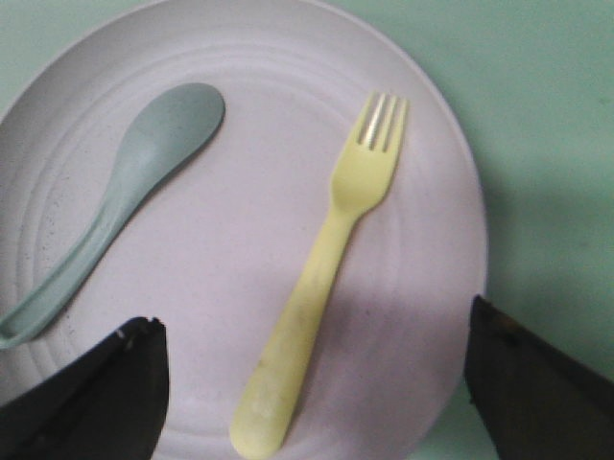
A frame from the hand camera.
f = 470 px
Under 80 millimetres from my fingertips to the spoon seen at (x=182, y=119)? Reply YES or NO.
NO
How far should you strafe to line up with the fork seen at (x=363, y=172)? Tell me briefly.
22 millimetres right, roughly.
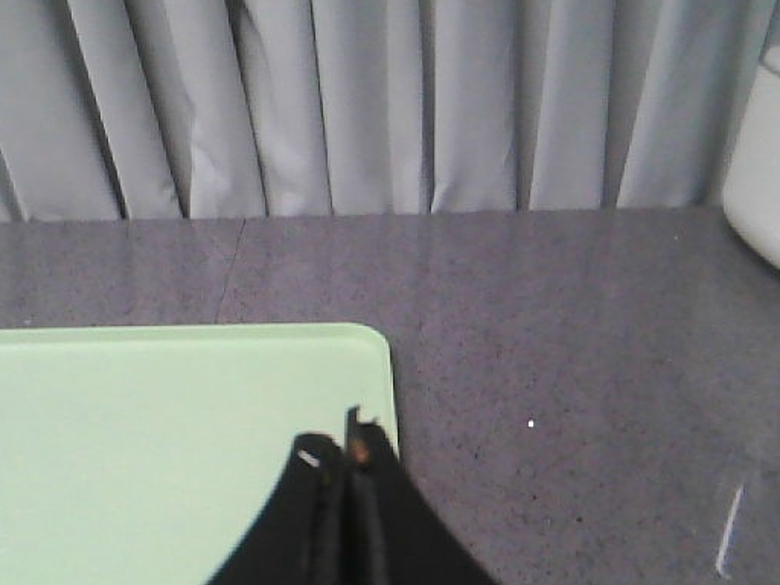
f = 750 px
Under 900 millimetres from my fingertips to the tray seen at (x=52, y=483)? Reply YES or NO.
YES
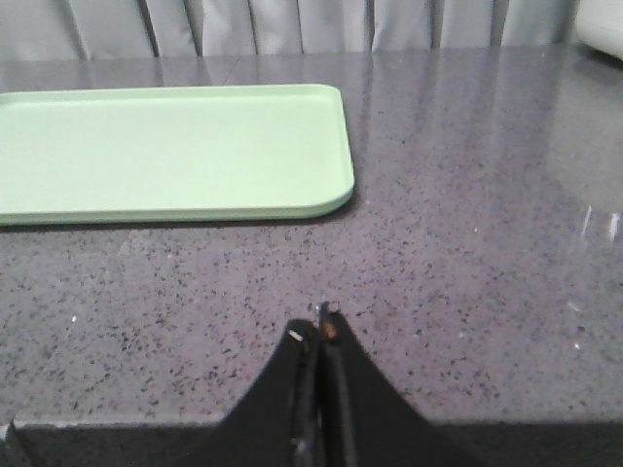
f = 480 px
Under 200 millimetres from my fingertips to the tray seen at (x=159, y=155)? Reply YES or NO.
NO
